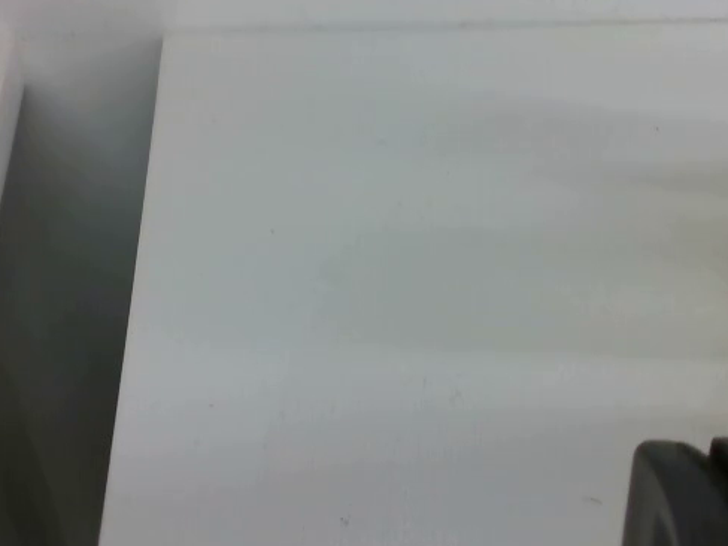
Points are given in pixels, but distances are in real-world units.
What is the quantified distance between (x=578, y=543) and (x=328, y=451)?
0.294 feet

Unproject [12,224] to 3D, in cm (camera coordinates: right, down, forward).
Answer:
(-25.3, -3.5, 64.8)

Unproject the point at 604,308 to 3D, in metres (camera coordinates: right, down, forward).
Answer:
(0.102, 0.015, 0.384)

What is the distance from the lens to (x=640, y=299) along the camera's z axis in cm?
38.9

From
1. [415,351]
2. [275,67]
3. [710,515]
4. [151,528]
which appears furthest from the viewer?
[275,67]

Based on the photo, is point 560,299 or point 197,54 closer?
point 560,299

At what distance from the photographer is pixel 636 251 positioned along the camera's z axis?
415 mm

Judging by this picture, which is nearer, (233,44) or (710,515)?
(710,515)

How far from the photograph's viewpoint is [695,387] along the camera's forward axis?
34.8cm

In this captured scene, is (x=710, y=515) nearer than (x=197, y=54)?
Yes

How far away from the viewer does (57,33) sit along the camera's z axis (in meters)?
0.554

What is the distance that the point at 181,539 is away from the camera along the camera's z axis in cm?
29.3

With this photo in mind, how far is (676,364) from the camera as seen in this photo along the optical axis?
14.08 inches

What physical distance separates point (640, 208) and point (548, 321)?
0.334 ft

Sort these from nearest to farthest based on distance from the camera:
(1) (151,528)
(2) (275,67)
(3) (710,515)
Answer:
(3) (710,515) < (1) (151,528) < (2) (275,67)

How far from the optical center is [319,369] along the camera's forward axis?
1.157ft

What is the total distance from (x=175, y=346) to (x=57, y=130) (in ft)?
0.988

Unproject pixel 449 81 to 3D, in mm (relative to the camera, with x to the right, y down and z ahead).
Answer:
(50, -113, 532)

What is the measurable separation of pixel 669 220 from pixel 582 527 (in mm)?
189

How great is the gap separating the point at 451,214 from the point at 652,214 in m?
0.097

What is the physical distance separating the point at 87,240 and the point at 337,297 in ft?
1.125

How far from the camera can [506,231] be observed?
0.423 metres

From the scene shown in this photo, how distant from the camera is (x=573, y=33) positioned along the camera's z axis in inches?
23.19
